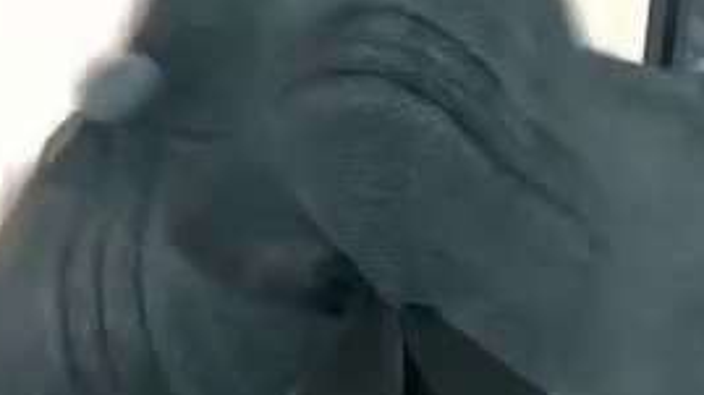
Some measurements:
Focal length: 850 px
Input: Quick check: how far is the surface at 626,51 from the surface at 103,43?
Output: about 0.249 meters
Input: What's the range from the camera to the surface at 658,377?
Output: about 0.182 meters
Input: Depth of the surface at 584,323 from the viewer?
Output: about 0.169 meters
Input: what's the real distance the surface at 14,179 to the surface at 642,338
Output: about 0.280 meters
Input: Find the real distance, not the image one, between the surface at 584,323 and the surface at 658,377.
Output: about 0.026 meters
Input: Depth of the surface at 14,179 from the viewer?
Output: about 0.363 meters
Input: What's the depth to the surface at 103,43?
Output: about 0.364 meters
Input: From this vantage point, how far off is the surface at 626,51?
Output: about 0.419 meters
